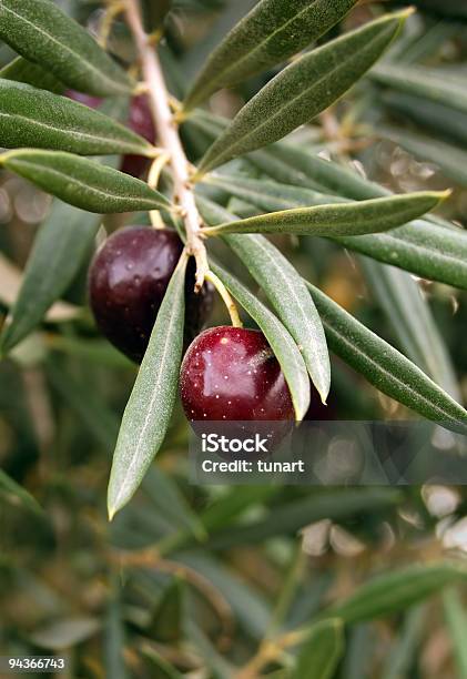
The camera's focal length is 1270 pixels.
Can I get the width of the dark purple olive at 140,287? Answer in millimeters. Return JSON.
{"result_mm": 20}
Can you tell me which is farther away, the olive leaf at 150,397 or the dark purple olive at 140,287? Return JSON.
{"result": "dark purple olive"}
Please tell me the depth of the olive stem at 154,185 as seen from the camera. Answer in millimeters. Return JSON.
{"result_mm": 215}
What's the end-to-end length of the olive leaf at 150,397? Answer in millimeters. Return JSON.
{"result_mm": 39}
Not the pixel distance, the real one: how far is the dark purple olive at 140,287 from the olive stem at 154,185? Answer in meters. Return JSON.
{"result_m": 0.019}
